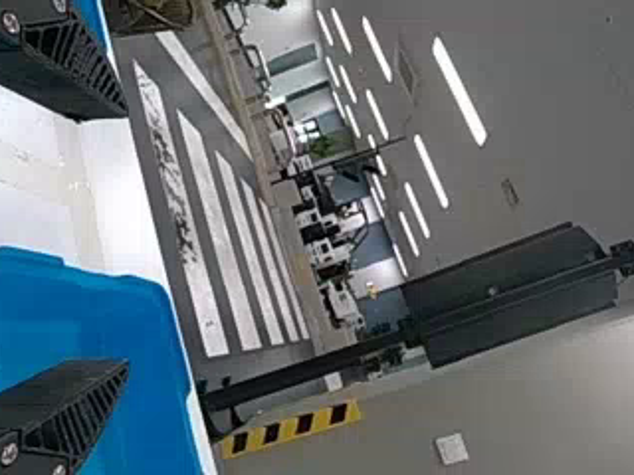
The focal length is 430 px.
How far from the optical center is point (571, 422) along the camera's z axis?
84.48 inches

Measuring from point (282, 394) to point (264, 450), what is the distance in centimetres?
169.5

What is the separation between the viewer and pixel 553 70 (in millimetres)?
3073

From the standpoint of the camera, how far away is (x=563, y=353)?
2.208 metres

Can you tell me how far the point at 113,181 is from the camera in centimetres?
60.0

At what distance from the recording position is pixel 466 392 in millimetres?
2234

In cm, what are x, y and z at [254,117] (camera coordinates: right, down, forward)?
(-114.0, -217.1, 770.8)

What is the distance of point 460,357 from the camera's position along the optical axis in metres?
1.702

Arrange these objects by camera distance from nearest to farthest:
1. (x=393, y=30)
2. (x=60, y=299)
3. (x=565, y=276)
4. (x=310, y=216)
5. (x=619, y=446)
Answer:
1. (x=60, y=299)
2. (x=565, y=276)
3. (x=619, y=446)
4. (x=393, y=30)
5. (x=310, y=216)

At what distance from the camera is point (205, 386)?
2420 millimetres

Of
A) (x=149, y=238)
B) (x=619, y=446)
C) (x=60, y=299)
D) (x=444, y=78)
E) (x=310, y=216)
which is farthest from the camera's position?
(x=310, y=216)

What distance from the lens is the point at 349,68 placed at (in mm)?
7651

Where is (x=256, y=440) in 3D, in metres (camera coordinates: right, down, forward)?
(-0.334, 1.112, 2.331)

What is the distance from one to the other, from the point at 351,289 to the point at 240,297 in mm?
5798

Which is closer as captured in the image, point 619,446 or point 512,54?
point 619,446

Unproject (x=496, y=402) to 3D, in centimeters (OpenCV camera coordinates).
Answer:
(88.8, 82.6, 220.5)

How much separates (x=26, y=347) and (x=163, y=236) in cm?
234.7

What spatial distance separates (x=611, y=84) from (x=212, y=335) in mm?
2865

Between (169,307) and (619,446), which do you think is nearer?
(169,307)

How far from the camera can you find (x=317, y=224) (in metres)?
8.830

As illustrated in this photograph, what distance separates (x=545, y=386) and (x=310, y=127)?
6.588 meters

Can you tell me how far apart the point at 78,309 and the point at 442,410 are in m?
2.196
